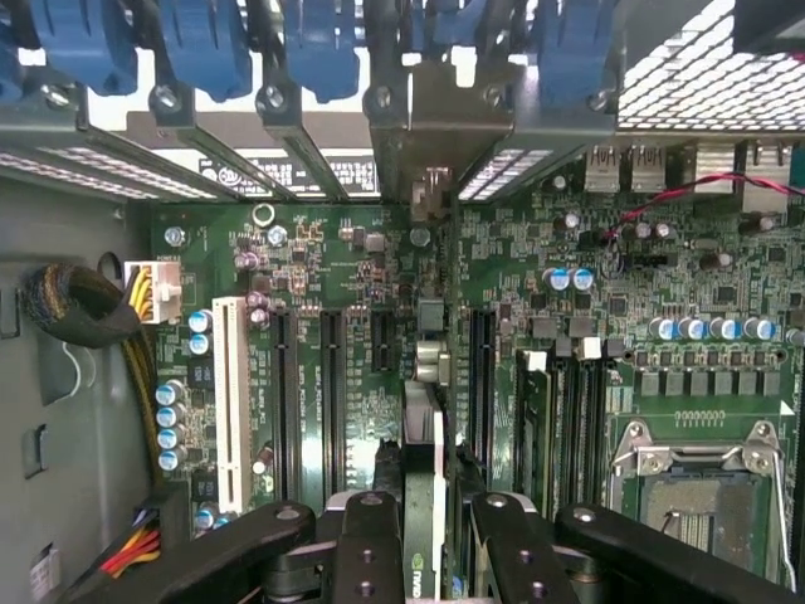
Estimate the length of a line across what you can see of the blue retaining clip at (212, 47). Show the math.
True size ≈ 1.3 cm
Opposite edges: (169, 55), (247, 41)
Apparent size = √((247 − 169)² + (55 − 41)²) = 79 px
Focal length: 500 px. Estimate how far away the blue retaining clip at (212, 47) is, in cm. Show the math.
Depth = focal length × true size ÷ apparent size = 500 × 1.3 ÷ 79 = 8.2 cm
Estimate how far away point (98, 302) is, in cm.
16.0
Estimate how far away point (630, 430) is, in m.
0.211
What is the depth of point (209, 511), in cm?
20.6
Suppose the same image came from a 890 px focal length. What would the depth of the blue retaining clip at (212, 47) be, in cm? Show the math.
Depth = focal length × true size ÷ apparent size = 890 × 1.3 ÷ 79 = 14.6 cm
